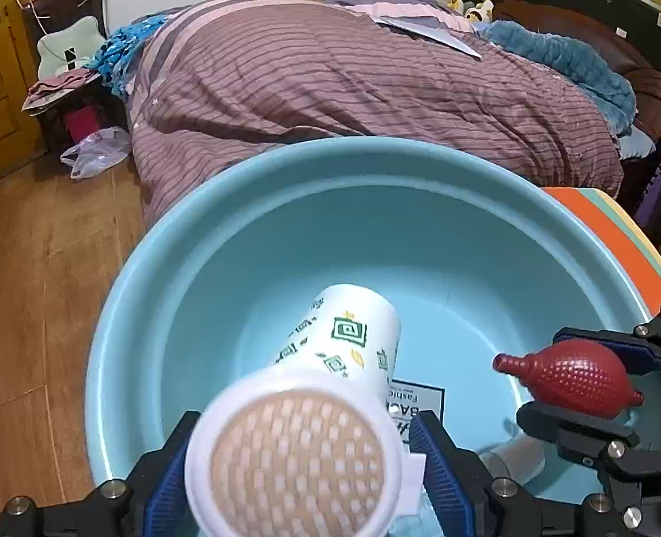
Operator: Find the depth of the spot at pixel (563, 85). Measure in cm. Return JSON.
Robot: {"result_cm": 74.5}
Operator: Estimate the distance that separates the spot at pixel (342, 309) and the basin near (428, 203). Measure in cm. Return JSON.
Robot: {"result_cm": 9.5}
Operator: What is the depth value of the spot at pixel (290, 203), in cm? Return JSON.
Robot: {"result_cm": 19.3}
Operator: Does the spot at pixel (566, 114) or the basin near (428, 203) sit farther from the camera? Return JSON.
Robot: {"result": "spot at pixel (566, 114)"}
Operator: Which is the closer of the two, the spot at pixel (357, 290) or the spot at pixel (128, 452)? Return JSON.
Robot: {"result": "spot at pixel (128, 452)"}
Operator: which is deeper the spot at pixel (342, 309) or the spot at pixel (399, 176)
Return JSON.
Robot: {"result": "spot at pixel (399, 176)"}
